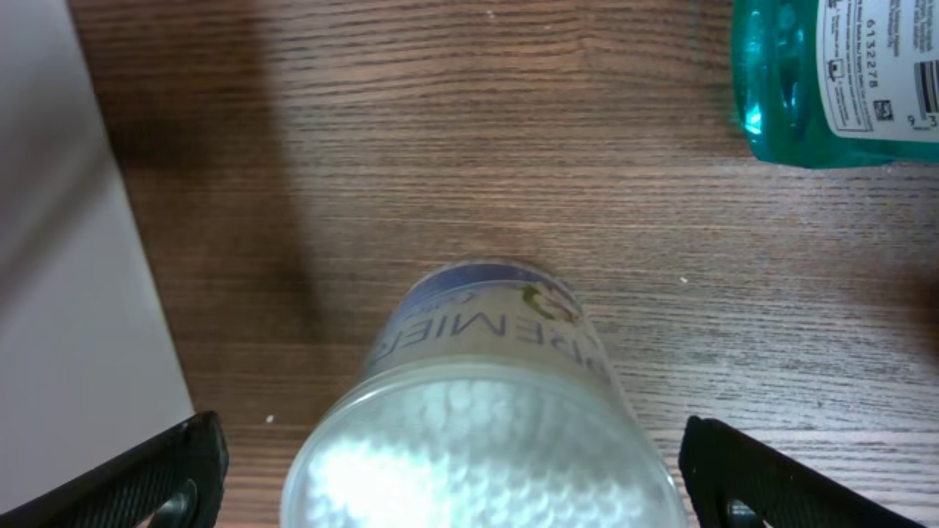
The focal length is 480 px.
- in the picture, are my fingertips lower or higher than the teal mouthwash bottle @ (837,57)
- The fingertips are lower in the picture.
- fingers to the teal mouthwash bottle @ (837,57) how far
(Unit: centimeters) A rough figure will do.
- 11 cm, roughly.
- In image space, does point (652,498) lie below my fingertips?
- Yes.
